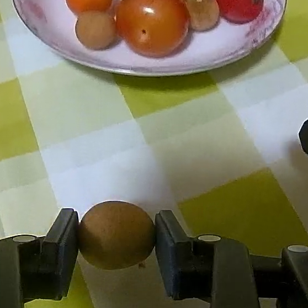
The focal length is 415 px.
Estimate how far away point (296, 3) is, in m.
0.288
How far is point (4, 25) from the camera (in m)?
0.288
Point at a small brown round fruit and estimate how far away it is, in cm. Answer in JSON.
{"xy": [116, 234], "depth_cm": 14.2}
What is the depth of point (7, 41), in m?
0.279
